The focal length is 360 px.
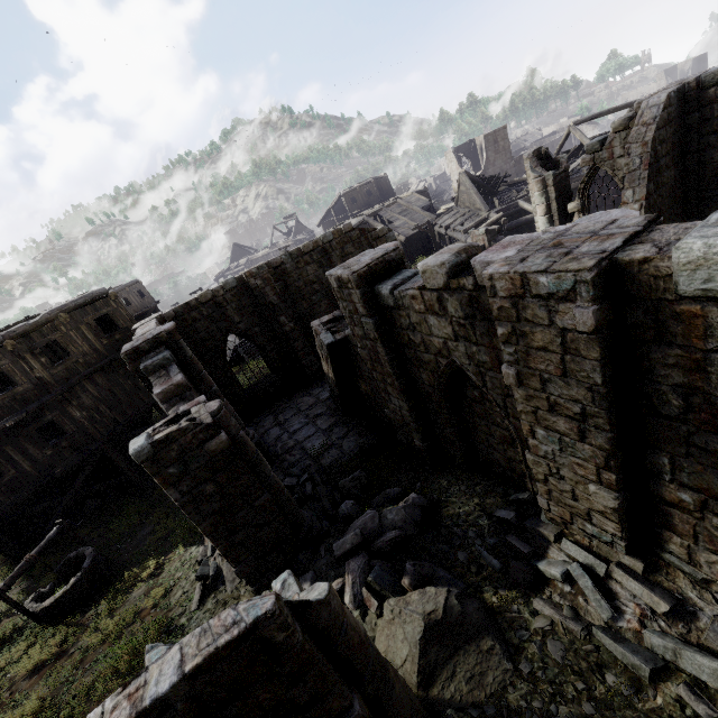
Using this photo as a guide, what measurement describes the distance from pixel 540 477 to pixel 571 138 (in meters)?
79.4

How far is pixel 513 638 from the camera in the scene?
5129mm

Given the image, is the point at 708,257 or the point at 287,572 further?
the point at 287,572

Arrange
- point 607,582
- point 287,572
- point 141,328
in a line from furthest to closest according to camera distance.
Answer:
1. point 141,328
2. point 607,582
3. point 287,572

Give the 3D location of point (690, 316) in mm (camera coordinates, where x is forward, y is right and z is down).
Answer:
(3143, 2902, -368)

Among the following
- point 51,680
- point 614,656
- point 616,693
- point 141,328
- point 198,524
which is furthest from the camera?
point 141,328

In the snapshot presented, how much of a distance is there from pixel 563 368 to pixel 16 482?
65.2ft

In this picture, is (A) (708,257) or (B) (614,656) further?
(B) (614,656)

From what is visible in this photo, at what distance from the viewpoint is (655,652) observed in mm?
4371

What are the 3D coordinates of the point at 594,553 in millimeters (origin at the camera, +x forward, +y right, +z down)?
(5352, 3504, 2902)

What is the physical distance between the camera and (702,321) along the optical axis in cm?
309

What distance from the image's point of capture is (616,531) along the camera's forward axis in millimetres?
4902

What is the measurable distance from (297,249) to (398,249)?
10447 millimetres

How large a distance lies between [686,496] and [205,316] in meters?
15.9

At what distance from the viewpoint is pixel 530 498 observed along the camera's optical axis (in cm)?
679

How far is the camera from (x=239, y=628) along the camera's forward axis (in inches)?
89.5

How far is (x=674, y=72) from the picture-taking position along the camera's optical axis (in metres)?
79.1

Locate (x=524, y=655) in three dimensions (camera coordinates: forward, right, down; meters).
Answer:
(4.89, 2.25, 4.04)

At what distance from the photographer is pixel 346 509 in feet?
27.7

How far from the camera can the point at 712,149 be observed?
12602mm

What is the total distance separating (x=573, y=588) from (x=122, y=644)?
9.07 meters

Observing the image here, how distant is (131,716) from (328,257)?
56.6 feet

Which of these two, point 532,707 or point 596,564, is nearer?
point 532,707
